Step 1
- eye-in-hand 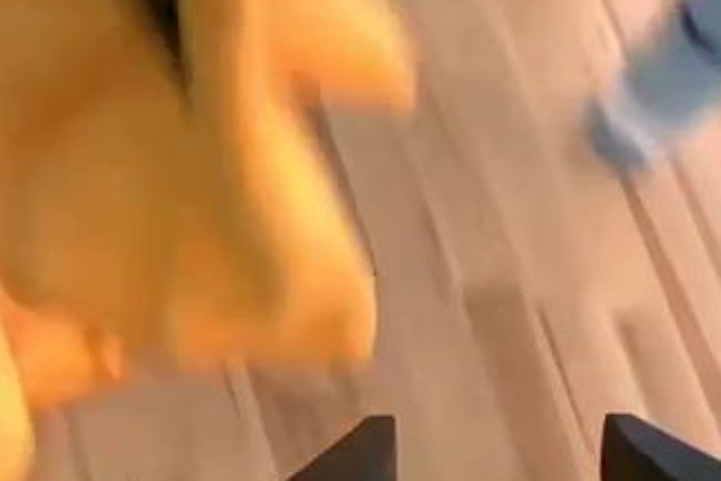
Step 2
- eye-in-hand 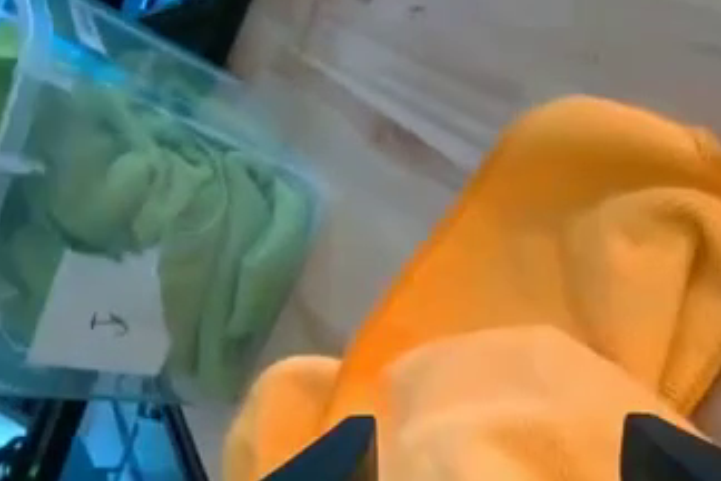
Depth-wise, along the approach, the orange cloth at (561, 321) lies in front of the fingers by 12cm.
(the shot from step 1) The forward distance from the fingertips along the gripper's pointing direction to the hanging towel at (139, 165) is 5cm.
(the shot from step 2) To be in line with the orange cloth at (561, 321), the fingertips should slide 3cm to the right.
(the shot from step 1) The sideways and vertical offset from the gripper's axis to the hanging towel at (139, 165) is 7cm to the left and 3cm up.
